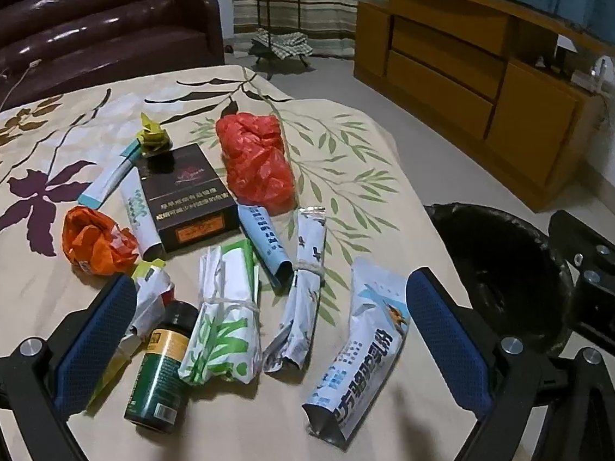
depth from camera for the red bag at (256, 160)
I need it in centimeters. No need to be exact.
roughly 24 cm
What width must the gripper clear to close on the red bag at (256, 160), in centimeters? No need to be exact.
roughly 5 cm
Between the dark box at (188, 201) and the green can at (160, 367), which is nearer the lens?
the green can
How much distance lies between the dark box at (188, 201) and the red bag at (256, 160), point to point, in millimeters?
roughly 56 mm
